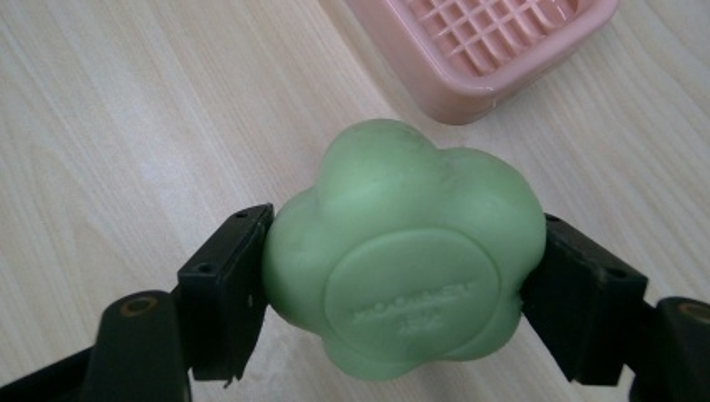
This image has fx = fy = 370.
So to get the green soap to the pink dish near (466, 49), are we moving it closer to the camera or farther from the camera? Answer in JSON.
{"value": "farther"}
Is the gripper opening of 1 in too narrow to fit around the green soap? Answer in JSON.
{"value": true}
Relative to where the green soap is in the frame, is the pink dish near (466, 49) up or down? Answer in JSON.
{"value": "up"}
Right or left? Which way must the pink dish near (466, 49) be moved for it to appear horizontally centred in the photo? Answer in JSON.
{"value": "left"}
